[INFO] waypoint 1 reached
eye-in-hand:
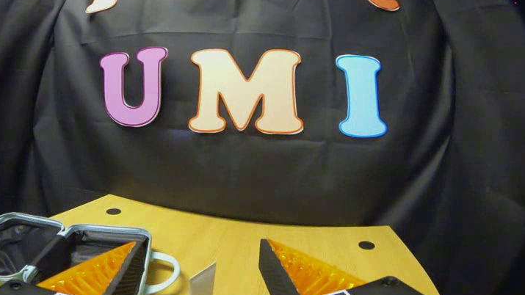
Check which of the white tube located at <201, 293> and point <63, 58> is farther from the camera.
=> point <63, 58>
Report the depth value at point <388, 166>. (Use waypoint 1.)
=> 0.758 m
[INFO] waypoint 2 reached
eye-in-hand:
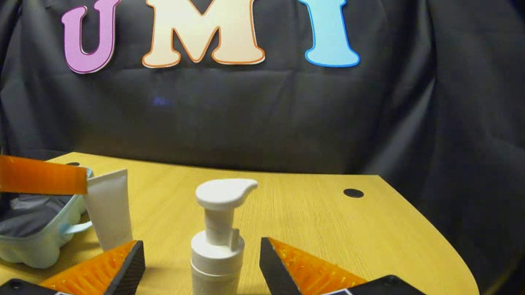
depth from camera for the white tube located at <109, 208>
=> 0.217 m
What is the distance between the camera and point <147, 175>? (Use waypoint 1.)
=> 0.801 m
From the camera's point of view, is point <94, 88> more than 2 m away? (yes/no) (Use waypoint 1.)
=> no
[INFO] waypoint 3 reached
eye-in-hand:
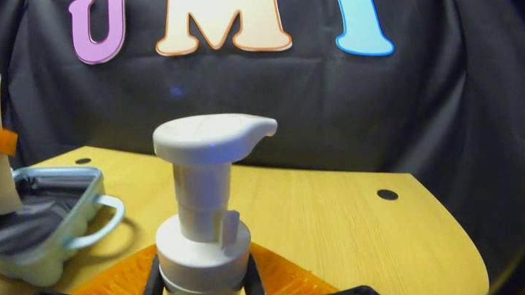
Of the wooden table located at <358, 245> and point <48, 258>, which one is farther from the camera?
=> the wooden table located at <358, 245>
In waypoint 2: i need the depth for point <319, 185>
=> 0.654 m
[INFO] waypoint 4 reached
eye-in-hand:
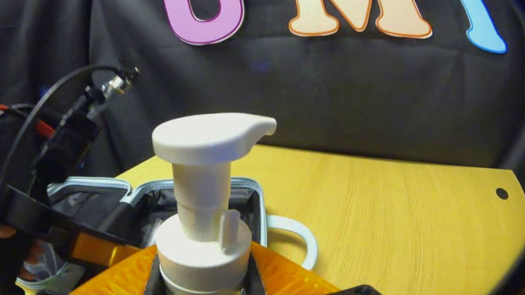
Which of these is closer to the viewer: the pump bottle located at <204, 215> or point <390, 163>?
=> the pump bottle located at <204, 215>
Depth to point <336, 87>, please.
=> 0.567 m
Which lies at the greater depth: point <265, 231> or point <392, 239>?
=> point <392, 239>
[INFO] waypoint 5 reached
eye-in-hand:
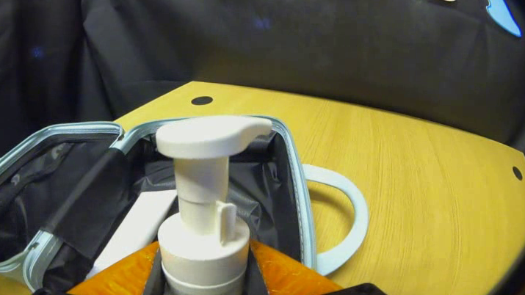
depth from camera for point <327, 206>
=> 0.313 m
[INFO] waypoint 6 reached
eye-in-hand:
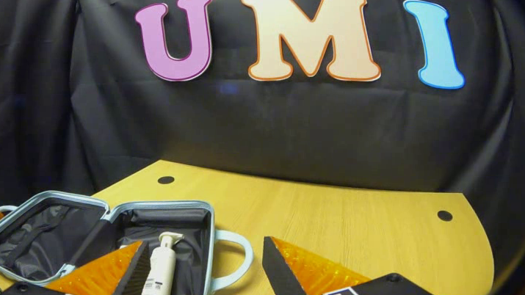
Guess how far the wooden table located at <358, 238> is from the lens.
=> 0.492 m
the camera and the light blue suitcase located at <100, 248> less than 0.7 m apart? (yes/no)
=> yes
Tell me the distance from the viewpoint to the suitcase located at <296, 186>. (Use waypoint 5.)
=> 0.231 m
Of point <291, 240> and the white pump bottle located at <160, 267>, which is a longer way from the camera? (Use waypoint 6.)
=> point <291, 240>
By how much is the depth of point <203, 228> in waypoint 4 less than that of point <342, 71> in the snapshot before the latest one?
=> 0.445 m
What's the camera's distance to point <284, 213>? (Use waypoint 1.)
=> 0.807 m
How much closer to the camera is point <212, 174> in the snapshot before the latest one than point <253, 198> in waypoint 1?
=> 0.718 m
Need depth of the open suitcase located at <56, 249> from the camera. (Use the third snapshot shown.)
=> 0.187 m
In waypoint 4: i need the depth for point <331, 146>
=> 0.652 m
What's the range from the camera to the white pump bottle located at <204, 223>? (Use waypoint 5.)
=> 0.091 m
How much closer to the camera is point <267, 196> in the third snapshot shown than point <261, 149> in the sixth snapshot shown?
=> 0.218 m
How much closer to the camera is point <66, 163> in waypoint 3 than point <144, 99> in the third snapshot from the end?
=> 0.206 m
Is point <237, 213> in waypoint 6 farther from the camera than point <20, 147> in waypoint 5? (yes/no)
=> yes
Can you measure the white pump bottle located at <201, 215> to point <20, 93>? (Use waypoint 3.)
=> 1.162 m
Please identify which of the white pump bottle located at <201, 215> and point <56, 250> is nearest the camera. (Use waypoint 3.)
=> the white pump bottle located at <201, 215>
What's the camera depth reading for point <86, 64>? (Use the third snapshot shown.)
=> 0.594 m
